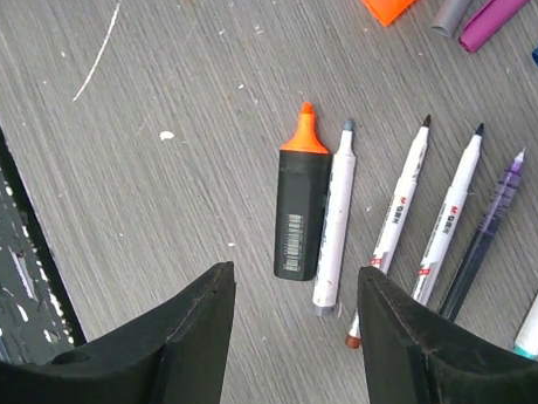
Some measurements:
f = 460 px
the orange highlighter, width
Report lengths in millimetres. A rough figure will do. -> 27 millimetres
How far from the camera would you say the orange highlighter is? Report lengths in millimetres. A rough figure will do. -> 250 millimetres
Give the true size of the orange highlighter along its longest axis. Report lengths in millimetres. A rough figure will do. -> 100 millimetres
